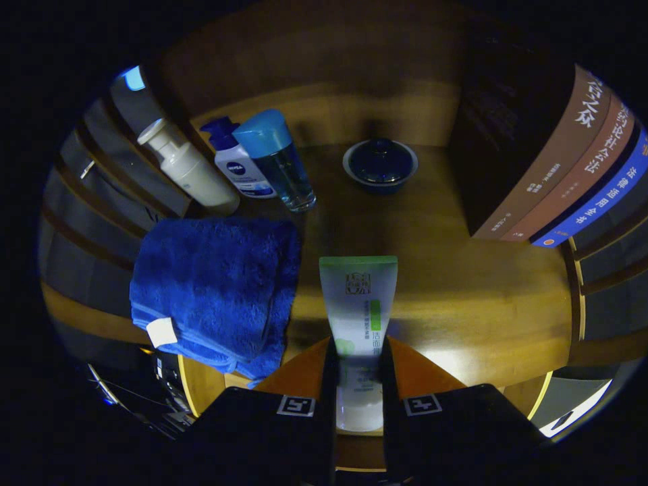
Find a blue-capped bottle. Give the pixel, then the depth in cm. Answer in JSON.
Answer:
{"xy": [278, 162], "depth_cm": 17.5}

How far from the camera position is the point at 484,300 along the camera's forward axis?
0.163 meters

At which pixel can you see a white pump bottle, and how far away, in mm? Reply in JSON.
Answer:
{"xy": [190, 172], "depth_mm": 199}

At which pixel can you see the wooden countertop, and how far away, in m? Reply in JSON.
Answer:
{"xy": [464, 297], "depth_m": 0.171}

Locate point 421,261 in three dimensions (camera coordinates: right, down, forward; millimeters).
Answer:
(93, 20, 197)

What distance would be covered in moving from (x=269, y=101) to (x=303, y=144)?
100mm

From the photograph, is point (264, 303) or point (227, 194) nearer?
point (264, 303)

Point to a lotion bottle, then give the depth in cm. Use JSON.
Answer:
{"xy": [234, 165], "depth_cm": 21.3}

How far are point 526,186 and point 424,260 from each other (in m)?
0.126

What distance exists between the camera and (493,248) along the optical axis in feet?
0.591

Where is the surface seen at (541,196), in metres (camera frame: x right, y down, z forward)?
(0.153, -0.043, 0.097)

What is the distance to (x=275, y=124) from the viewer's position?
0.139 meters

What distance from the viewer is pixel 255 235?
0.600 ft

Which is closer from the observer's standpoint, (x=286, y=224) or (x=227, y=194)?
(x=286, y=224)

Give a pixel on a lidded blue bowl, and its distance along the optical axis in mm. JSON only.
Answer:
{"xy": [381, 164], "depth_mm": 192}

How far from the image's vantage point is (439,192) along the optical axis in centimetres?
22.3

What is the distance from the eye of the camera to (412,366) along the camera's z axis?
0.087 metres

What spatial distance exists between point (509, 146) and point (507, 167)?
0.060 feet

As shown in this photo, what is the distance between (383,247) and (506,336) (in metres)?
0.168

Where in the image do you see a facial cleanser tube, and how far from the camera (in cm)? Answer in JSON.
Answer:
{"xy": [358, 317], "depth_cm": 10.7}

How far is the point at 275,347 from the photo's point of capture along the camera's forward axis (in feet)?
0.587

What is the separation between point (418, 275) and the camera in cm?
19.2

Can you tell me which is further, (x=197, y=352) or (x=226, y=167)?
(x=226, y=167)
